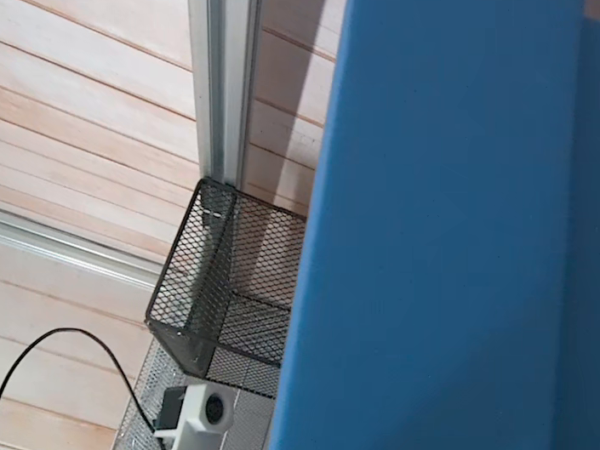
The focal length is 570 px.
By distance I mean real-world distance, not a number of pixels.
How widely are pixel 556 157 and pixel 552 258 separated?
16 mm

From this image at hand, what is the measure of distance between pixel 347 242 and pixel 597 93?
55mm

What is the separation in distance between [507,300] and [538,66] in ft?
0.124

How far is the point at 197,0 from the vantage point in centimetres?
28.6

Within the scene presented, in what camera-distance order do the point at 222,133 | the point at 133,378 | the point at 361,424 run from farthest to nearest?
the point at 133,378
the point at 222,133
the point at 361,424

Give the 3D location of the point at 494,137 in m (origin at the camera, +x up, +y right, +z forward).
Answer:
(0.013, 0.031, 0.090)

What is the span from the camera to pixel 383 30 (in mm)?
95

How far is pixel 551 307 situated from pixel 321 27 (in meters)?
0.284

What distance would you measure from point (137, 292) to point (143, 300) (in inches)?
0.54

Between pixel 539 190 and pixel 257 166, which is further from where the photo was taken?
pixel 257 166

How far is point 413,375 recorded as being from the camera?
79 mm

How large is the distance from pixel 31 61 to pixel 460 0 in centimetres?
45.2

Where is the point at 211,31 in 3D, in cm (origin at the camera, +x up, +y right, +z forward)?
(8.8, -4.1, 30.5)

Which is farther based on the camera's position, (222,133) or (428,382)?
(222,133)

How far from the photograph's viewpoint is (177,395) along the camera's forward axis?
1.427 feet

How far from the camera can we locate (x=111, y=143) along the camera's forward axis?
21.74 inches

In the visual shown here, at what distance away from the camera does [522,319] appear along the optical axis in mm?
81

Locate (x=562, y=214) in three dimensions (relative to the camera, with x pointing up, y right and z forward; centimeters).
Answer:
(0.2, 4.2, 8.6)

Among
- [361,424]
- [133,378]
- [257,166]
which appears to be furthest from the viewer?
[133,378]

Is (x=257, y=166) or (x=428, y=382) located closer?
(x=428, y=382)

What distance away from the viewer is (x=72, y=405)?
78.4 centimetres

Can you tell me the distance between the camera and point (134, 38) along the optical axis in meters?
0.411

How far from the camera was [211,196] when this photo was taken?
0.455 m
